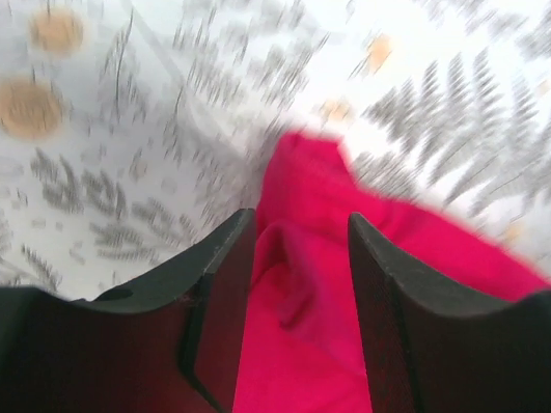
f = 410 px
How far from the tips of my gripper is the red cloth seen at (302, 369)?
9.7 centimetres
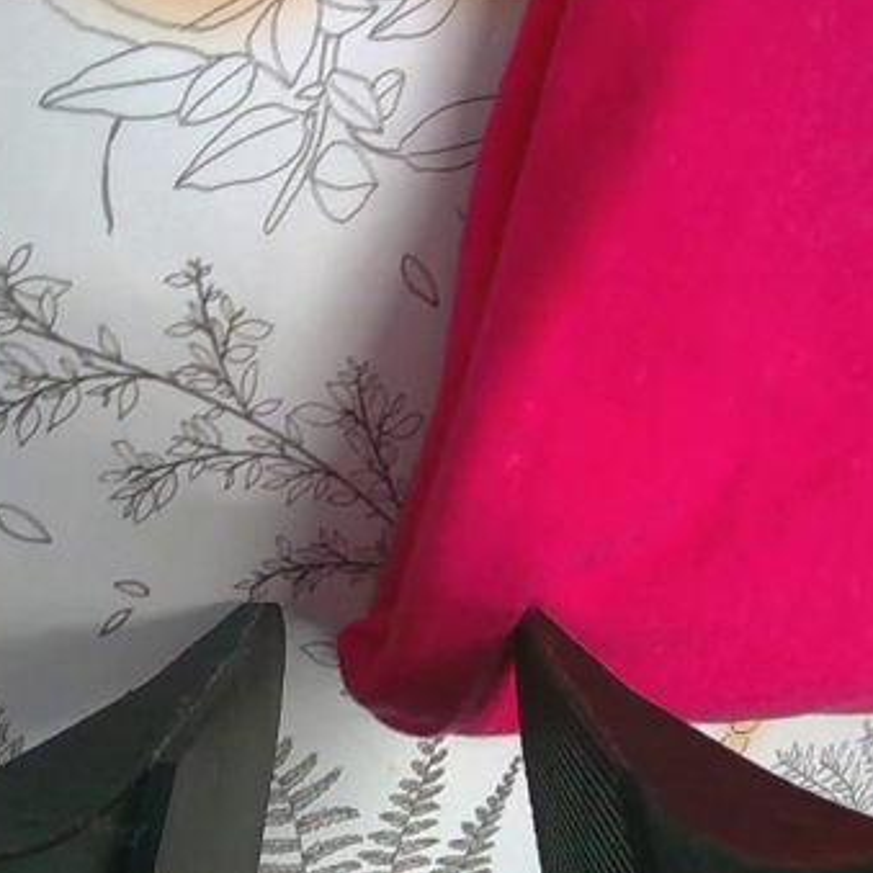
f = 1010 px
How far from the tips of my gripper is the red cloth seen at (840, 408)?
8.6 centimetres
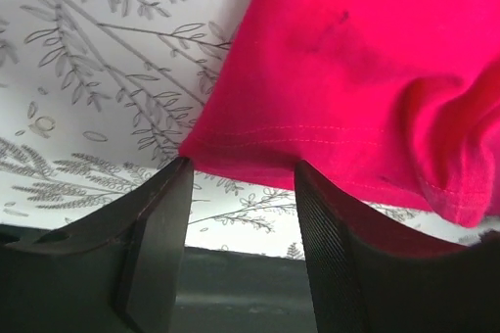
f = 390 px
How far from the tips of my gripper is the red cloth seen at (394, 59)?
6.8 centimetres
